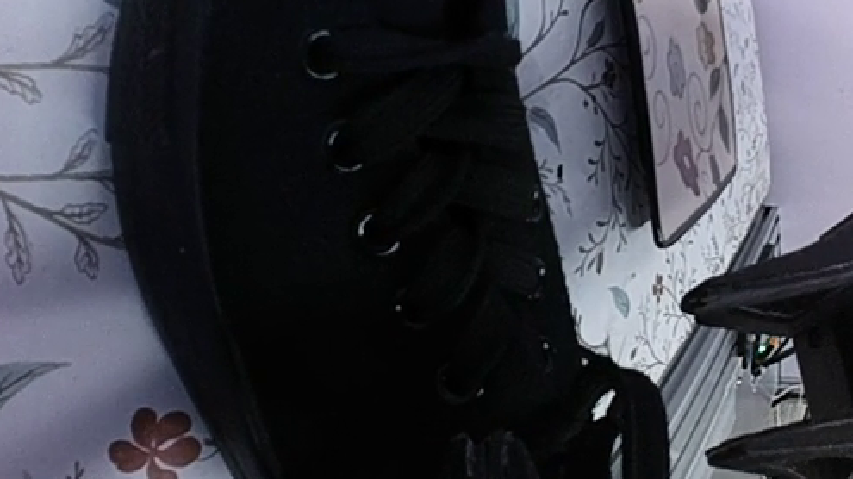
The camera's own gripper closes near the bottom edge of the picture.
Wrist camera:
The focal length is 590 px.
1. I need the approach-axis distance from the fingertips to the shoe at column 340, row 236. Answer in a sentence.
The axial distance from the jaws to the shoe at column 340, row 236 is 20 millimetres.
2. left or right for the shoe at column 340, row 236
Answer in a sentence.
To reach the shoe at column 340, row 236, the hand has to go left.
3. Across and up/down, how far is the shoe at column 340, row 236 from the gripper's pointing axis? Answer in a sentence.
To center the shoe at column 340, row 236 on the tool axis, the gripper moves 25 millimetres to the left and 34 millimetres up.
